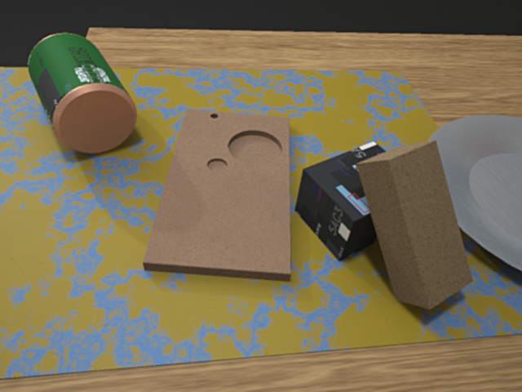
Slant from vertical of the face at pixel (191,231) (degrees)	90°
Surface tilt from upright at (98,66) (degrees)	60°
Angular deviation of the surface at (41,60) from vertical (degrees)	49°
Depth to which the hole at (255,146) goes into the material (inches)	0.3 inches
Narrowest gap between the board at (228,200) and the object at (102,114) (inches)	1.7 inches
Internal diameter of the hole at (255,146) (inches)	2.1 inches
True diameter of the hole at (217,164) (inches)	0.7 inches
